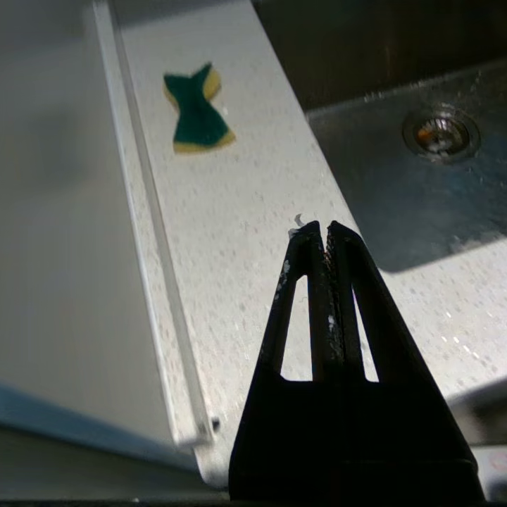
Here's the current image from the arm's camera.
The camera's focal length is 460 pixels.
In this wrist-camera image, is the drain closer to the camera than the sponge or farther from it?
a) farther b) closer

a) farther

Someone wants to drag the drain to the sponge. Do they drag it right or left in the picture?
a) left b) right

a) left

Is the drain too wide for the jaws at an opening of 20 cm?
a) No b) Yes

a) No

